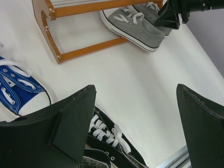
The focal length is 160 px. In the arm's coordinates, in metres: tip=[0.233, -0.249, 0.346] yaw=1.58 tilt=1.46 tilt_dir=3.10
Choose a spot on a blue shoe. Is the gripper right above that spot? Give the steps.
Blue shoe: pixel (15, 88)
Spot straight below the gripper: (87, 142)
Error right in the image ~ -0.180 m
Error up in the image ~ 0.092 m
Image right, in the arm's axes = (cos(yaw), sin(yaw)) = (cos(1.58), sin(1.58)) = (-0.009, 1.000)
Image up, in the arm's axes = (-sin(yaw), cos(yaw)) = (-1.000, -0.009)
Move = error right * image right + error up * image up = -0.180 * (-0.009, 1.000) + 0.092 * (-1.000, -0.009) = (-0.090, -0.181) m
Target = tip + move = (0.233, -0.249) + (-0.090, -0.181) = (0.143, -0.430) m
Distance to move = sqrt((-0.090)**2 + (-0.181)**2) = 0.202 m
Lined up (within 0.02 m)? 0.202 >= 0.02, so no
